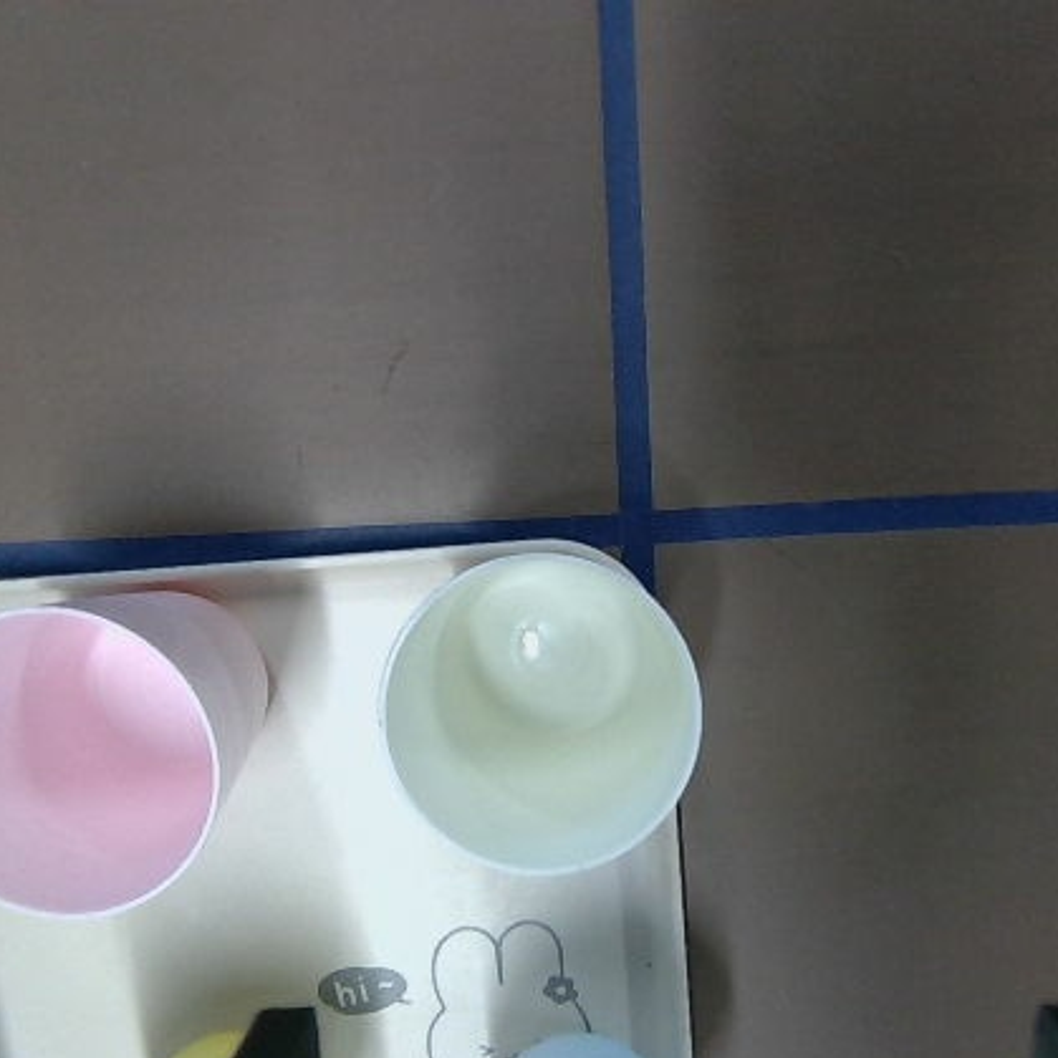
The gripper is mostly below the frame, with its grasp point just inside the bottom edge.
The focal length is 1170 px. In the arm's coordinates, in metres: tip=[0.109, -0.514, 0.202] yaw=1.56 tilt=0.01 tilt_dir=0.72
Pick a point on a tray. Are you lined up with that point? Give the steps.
Tray: at (324, 897)
Where the gripper would land: (644, 766)
Error right in the image ≈ -0.099 m
Error up in the image ≈ -0.057 m
Image right, in the arm's axes = (cos(yaw), sin(yaw)) = (cos(1.56), sin(1.56)) = (0.011, 1.000)
Image up, in the arm's axes = (-sin(yaw), cos(yaw)) = (-1.000, 0.011)
Move = error right × image right + error up × image up = -0.099 × (0.011, 1.000) + (-0.057) × (-1.000, 0.011) = (0.056, -0.100) m
Target = tip + move = (0.109, -0.514) + (0.056, -0.100) = (0.165, -0.614) m
Distance to move = √(0.056² + (-0.100)²) = 0.115 m
Lined up (within 0.02 m)? 0.115 ≥ 0.02, so no
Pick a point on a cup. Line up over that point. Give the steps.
Cup: at (77, 733)
Where the gripper would land: (644, 766)
Error right in the image ≈ -0.161 m
Error up in the image ≈ 0.004 m
Image right, in the arm's axes = (cos(yaw), sin(yaw)) = (cos(1.56), sin(1.56)) = (0.011, 1.000)
Image up, in the arm's axes = (-sin(yaw), cos(yaw)) = (-1.000, 0.011)
Move = error right × image right + error up × image up = -0.161 × (0.011, 1.000) + 0.004 × (-1.000, 0.011) = (-0.006, -0.161) m
Target = tip + move = (0.109, -0.514) + (-0.006, -0.161) = (0.103, -0.675) m
Distance to move = √((-0.006)² + (-0.161)²) = 0.161 m
Lined up before the move (within 0.02 m)? 0.161 ≥ 0.02, so no
